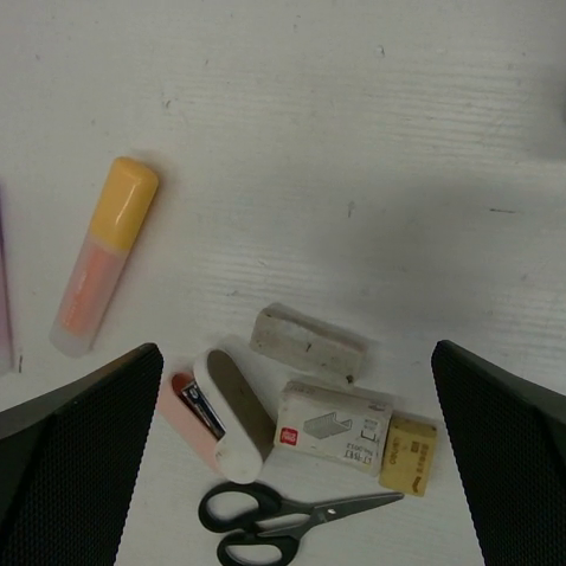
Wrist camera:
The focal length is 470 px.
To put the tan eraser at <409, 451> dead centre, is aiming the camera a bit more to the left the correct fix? no
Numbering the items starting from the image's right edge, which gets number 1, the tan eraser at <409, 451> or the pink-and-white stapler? the tan eraser
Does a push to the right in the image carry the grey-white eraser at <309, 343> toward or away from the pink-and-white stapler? away from
